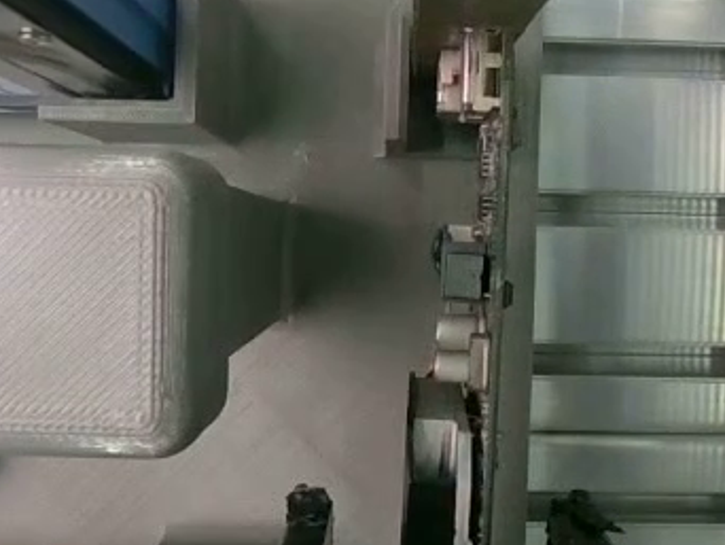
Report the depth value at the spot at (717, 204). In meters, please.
0.217 meters
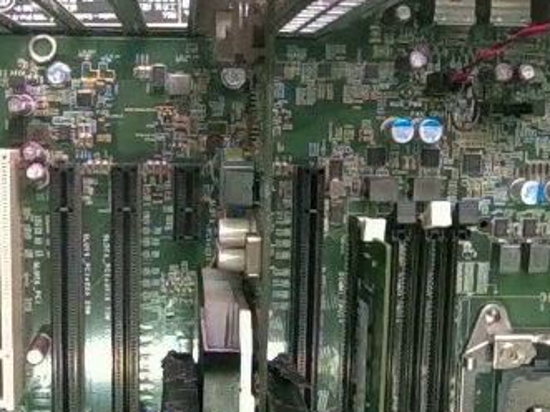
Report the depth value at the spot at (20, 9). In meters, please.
0.169 meters
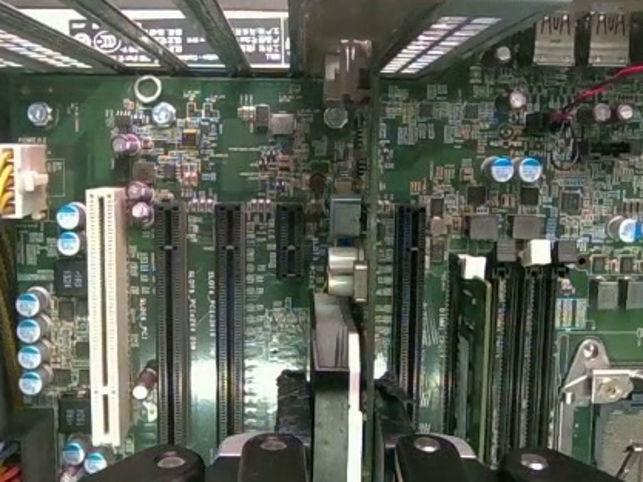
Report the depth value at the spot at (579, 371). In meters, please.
0.222 meters
